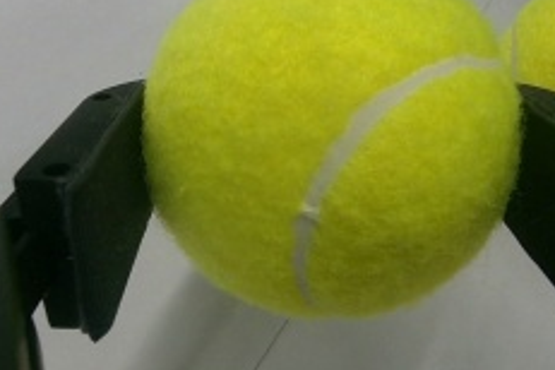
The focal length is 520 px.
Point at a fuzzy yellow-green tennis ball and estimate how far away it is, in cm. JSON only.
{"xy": [330, 92], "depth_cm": 7.7}
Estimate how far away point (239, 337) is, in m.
0.145
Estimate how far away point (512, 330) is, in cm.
15.6
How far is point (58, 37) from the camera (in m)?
0.178
